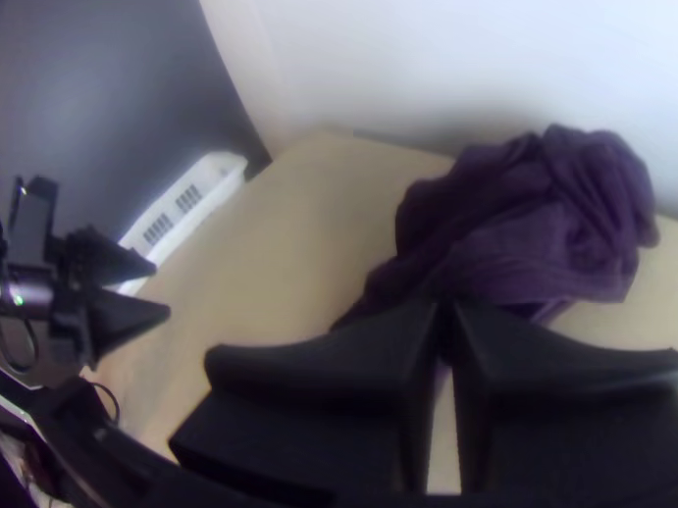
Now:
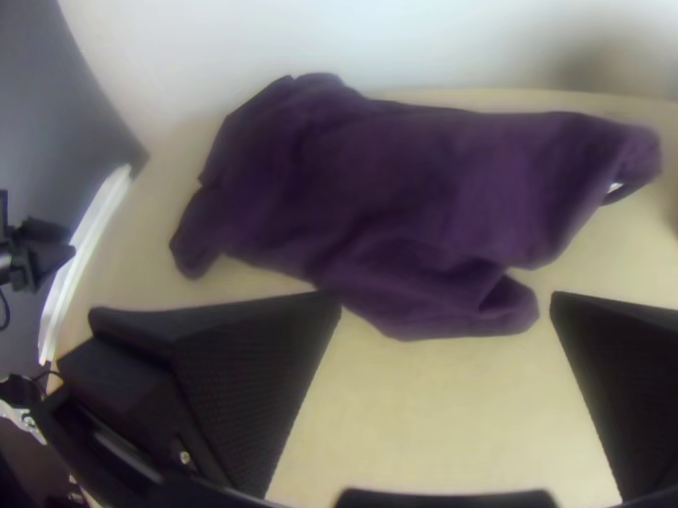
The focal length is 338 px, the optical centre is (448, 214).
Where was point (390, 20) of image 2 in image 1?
[636, 112]
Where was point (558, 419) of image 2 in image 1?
out of view
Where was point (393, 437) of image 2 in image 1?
out of view
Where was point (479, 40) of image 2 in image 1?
out of view
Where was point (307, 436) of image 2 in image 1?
out of view
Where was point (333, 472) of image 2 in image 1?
out of view
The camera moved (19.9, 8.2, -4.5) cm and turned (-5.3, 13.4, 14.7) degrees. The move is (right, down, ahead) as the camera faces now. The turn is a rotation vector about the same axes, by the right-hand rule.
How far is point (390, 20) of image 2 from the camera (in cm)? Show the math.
In image 1: (636, 112)
Lens distortion: too large to triangulate
Depth by eye: about 45.5 cm
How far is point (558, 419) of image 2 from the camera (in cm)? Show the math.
In image 1: out of view, so can't triangulate
Depth by eye: about 17.0 cm
